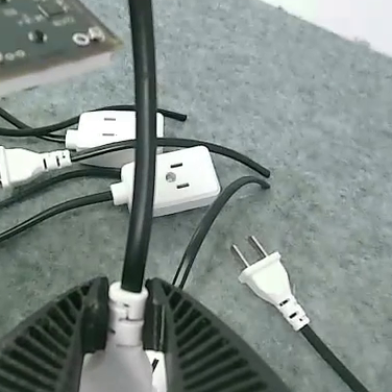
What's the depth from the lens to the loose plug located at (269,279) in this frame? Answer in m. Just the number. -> 0.247
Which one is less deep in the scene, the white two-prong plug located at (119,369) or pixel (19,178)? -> white two-prong plug located at (119,369)
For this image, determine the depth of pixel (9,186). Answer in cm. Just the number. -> 24.6
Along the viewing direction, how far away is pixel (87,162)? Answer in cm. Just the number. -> 26.7
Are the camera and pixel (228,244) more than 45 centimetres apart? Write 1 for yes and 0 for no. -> 0
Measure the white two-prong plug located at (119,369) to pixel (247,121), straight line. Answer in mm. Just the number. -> 222
